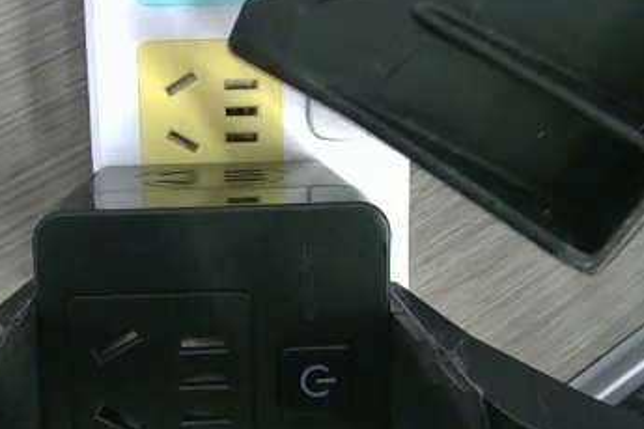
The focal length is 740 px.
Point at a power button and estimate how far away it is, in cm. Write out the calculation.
Pixel: (316, 373)
Opposite edges: (280, 378), (350, 378)
Size in the image = 350 - 280 = 70 px
Actual size ~ 1.2 cm
Depth = focal length * actual size / size in the image = 740 * 1.2 / 70 = 12.7 cm
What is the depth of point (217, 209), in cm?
11.8
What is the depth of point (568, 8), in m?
0.12
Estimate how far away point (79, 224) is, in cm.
11.7
